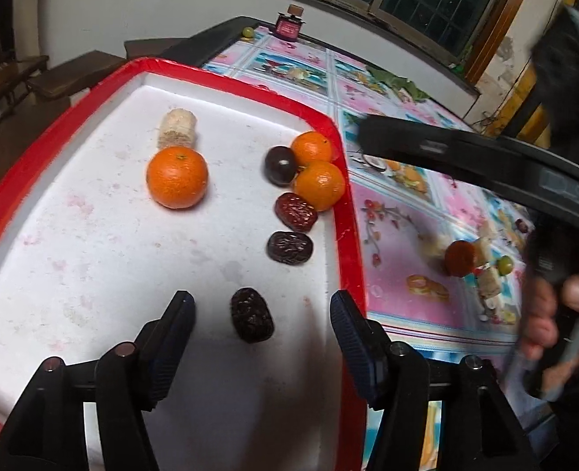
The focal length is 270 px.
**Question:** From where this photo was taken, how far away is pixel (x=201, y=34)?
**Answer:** 38.4 cm

